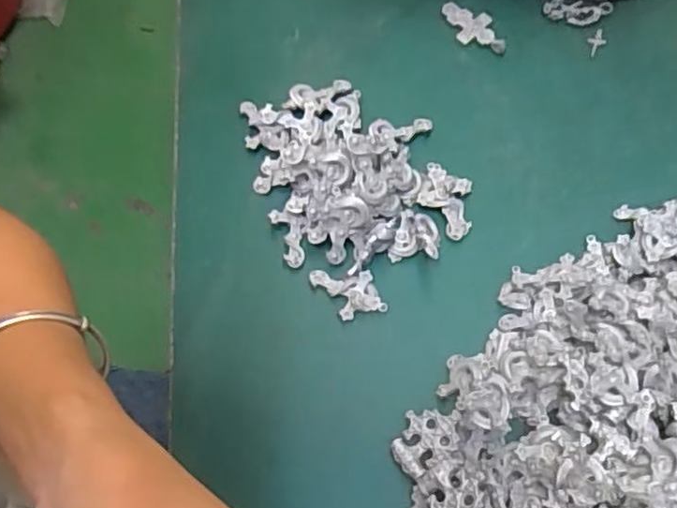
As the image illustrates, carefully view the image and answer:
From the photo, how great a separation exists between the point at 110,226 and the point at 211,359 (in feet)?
3.141

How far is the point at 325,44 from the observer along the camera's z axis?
50.1 cm

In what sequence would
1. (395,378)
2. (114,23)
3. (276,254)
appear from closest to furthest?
(395,378) → (276,254) → (114,23)

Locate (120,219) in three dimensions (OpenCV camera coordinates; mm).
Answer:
(-426, -64, 1276)

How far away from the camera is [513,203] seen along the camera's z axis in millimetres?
440

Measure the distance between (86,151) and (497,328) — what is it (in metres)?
1.163

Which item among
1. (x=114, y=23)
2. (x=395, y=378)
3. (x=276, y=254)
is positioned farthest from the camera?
(x=114, y=23)

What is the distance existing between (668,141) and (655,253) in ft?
0.357

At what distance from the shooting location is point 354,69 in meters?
0.484

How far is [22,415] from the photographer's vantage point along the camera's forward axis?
244mm

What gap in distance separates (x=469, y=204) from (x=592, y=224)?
84mm

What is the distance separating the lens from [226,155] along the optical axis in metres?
0.457

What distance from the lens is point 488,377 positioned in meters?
0.369

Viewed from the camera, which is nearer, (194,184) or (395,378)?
(395,378)

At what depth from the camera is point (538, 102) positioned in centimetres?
47.8

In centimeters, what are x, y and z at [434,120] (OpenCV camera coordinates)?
(6.7, -9.3, 46.1)

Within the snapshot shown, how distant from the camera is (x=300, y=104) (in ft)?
1.505

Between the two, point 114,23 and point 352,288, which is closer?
point 352,288

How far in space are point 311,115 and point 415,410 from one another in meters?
0.214

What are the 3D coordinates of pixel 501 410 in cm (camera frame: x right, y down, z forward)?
(9.0, 8.6, 35.0)

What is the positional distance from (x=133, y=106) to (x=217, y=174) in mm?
1047

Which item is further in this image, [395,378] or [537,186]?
[537,186]

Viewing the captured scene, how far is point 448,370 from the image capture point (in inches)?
15.29
